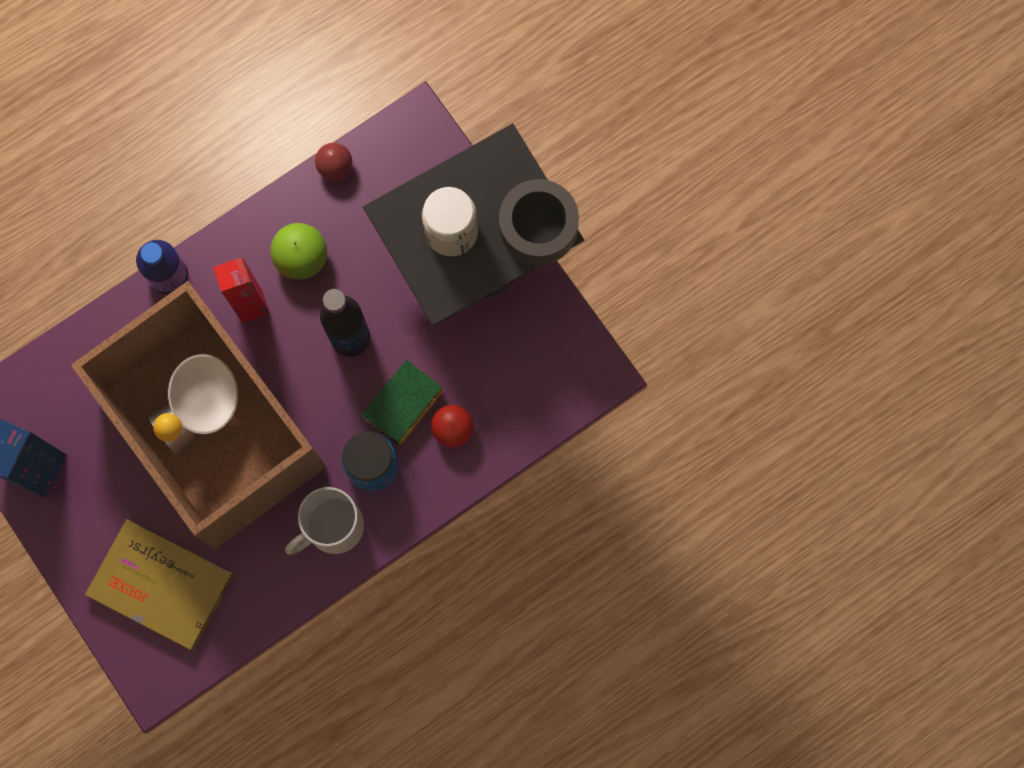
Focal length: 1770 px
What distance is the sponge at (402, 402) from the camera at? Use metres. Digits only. 2.60
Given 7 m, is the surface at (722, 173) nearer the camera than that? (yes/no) yes
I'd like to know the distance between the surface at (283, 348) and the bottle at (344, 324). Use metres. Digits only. 0.20
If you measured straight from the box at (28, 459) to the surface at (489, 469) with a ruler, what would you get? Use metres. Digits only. 0.66
